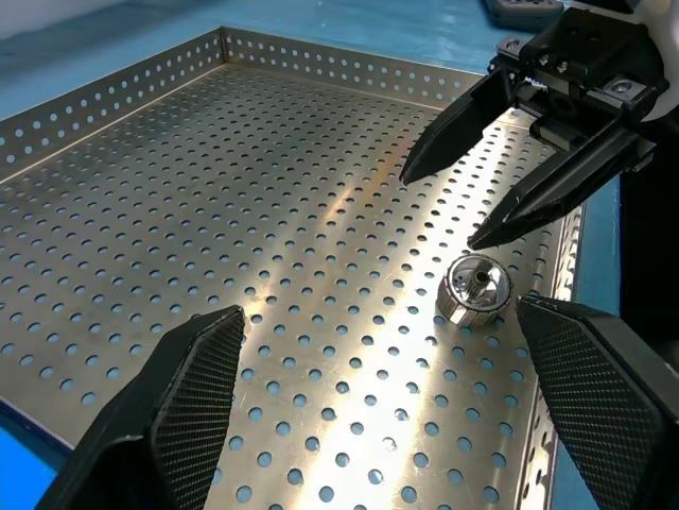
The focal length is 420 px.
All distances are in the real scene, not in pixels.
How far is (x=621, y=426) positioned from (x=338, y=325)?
0.19m

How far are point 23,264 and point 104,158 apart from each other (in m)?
0.12

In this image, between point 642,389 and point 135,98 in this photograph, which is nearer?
point 642,389

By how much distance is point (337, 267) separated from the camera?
0.939 feet

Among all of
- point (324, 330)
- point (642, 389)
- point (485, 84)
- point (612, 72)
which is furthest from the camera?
point (324, 330)

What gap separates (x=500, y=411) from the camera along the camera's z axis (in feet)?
0.71

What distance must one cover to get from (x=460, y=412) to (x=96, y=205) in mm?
299

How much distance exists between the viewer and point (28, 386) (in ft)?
0.73

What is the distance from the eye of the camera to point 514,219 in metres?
0.16

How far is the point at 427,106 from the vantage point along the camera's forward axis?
44.6 cm

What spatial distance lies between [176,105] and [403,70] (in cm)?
24.0

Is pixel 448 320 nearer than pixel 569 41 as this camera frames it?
No

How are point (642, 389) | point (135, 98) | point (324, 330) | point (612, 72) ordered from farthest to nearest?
1. point (135, 98)
2. point (324, 330)
3. point (612, 72)
4. point (642, 389)

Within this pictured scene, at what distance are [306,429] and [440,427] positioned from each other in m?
0.07

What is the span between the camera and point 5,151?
1.085ft

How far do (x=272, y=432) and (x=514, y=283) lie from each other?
176 mm

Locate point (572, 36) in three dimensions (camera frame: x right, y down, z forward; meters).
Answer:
(0.097, -0.093, 0.171)

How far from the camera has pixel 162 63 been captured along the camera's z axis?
424 millimetres

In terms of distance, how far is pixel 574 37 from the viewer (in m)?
0.17

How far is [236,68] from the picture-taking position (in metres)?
0.50

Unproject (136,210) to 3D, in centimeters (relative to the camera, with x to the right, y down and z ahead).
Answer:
(-15.6, -3.7, 31.5)

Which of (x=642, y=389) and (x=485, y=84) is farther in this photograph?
(x=485, y=84)

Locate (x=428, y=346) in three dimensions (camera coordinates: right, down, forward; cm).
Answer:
(5.1, 5.1, 24.4)
